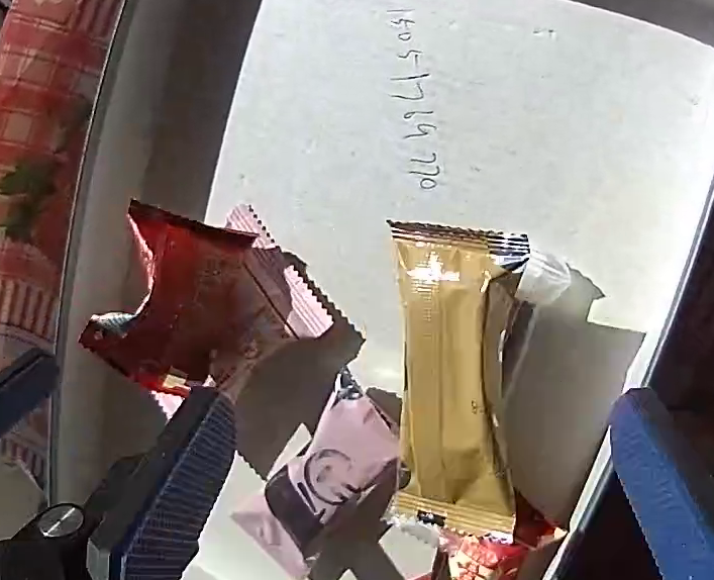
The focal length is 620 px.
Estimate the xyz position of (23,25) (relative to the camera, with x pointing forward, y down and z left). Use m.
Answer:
(0.208, -0.102, 0.139)

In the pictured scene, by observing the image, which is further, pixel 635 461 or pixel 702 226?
pixel 702 226

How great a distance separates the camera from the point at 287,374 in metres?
0.222

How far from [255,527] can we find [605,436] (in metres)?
0.133

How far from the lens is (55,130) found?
0.242 meters

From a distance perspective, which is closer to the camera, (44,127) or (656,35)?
(656,35)

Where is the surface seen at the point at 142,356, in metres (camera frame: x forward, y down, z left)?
(0.194, 0.022, 0.070)

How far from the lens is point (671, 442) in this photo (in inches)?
3.57

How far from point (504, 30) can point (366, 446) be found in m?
0.139

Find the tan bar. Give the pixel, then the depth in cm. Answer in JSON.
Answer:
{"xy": [450, 379], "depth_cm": 17.0}

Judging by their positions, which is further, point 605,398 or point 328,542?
point 328,542

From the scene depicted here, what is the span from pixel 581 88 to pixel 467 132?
3.8 centimetres

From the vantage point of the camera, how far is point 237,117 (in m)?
0.216

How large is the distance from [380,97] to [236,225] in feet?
0.231

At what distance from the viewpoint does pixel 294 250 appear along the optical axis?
213mm

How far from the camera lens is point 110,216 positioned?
0.237m

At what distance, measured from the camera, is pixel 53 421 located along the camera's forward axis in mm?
249

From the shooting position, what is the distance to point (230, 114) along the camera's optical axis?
8.55 inches
